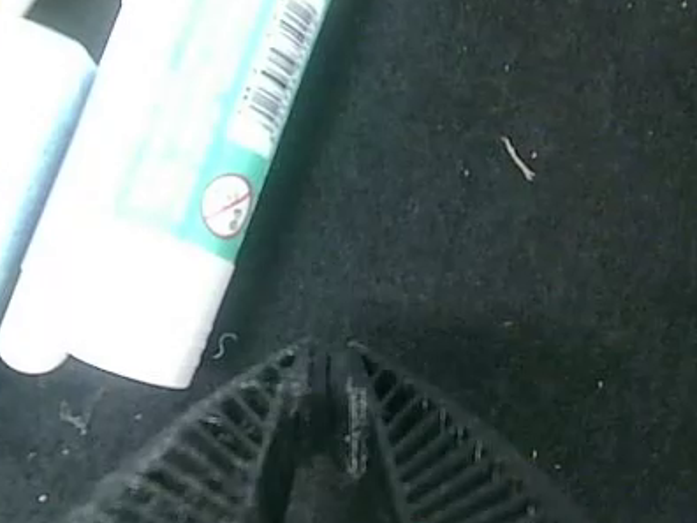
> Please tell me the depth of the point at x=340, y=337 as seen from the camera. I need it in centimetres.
It's roughly 14.4 centimetres from the lens.
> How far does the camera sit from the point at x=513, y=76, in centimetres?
It's 14.9 centimetres away.
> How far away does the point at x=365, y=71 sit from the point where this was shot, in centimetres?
It's roughly 14.7 centimetres from the lens.
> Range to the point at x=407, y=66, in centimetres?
Close to 14.8 centimetres.
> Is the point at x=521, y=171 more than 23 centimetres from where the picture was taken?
no
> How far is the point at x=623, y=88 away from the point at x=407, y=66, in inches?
Close to 1.6 inches.
